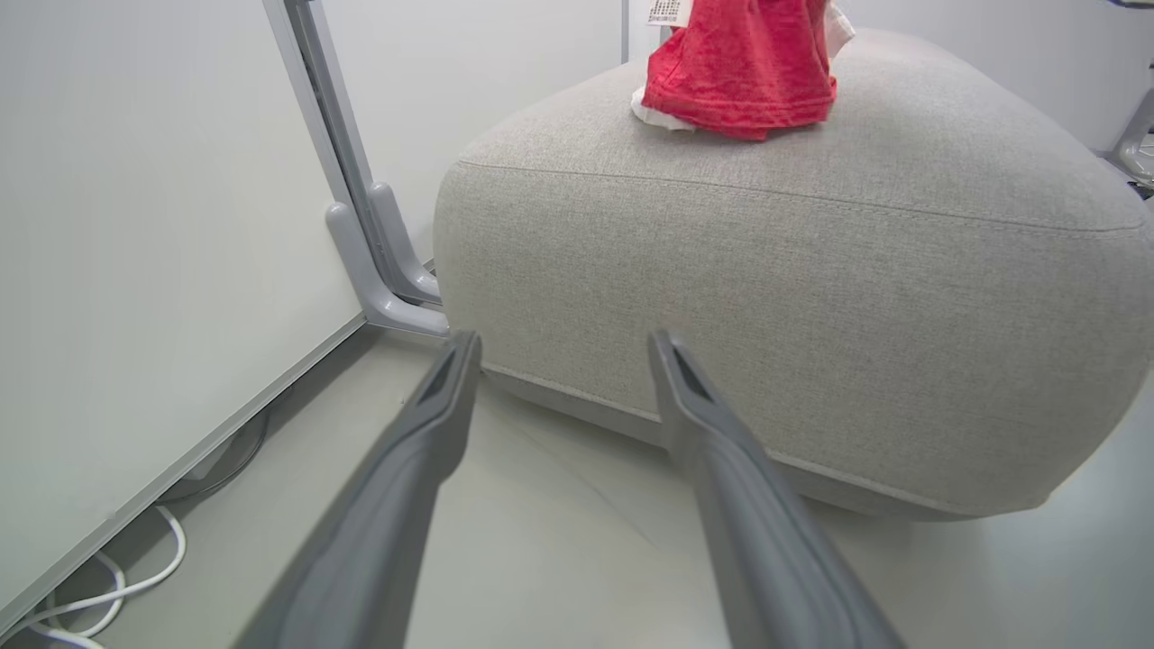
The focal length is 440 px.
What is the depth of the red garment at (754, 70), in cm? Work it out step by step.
True span ≈ 12.1 cm
Edge pixels: (648, 70), (828, 70)
Apparent span = 828 - 648 = 180 px
Depth = focal length × true span / apparent span = 440 × 12.1 / 180 = 29.6 cm
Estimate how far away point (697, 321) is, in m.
0.33
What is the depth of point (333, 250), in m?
0.59
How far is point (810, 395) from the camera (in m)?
0.32
